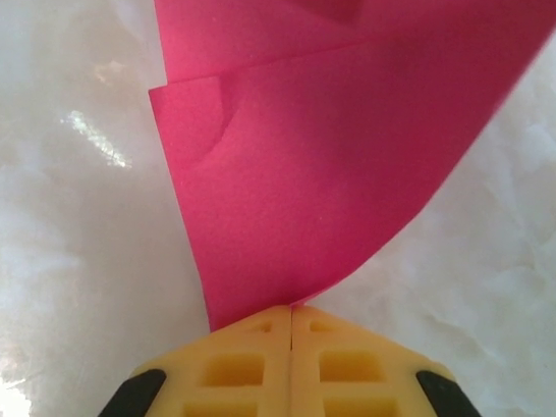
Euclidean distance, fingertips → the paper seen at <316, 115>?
2.0 inches
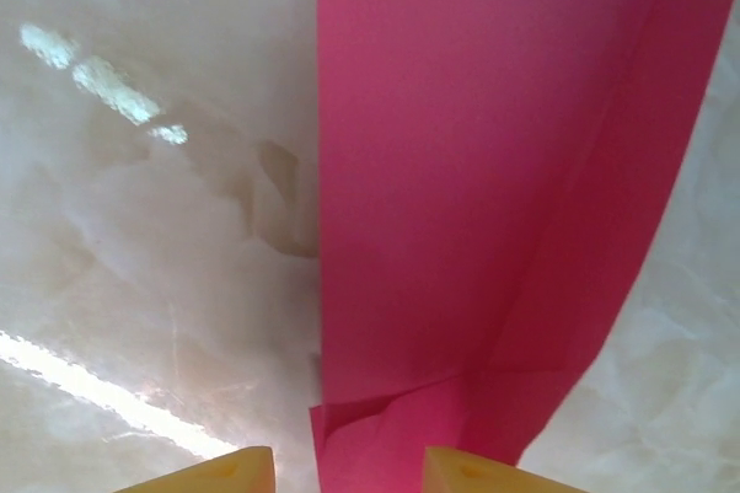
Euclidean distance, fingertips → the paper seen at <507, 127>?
3.3 inches
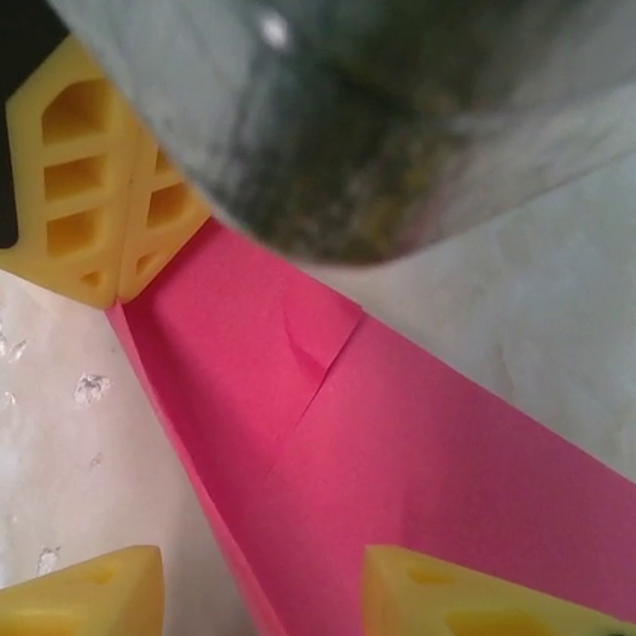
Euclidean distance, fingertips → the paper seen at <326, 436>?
2.0 inches
